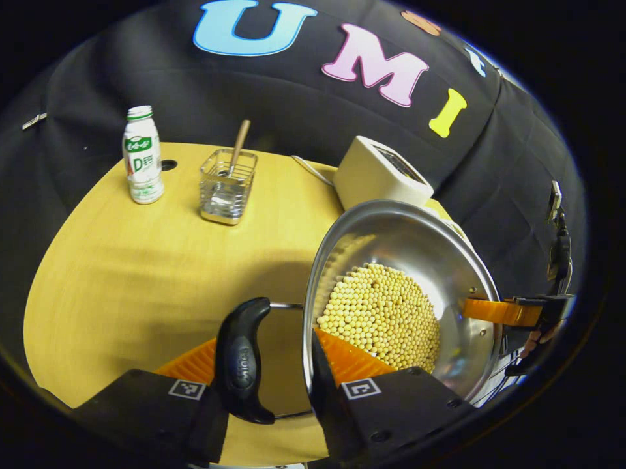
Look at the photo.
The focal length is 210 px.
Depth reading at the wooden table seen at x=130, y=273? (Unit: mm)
200 millimetres
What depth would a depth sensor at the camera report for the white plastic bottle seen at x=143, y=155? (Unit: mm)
221 millimetres
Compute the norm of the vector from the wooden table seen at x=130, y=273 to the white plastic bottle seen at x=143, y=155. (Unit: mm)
208 millimetres
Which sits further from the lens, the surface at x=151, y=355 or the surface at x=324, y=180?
The surface at x=324, y=180
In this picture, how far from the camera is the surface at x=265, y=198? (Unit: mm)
408 millimetres
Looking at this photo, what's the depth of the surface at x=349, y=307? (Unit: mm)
189 millimetres
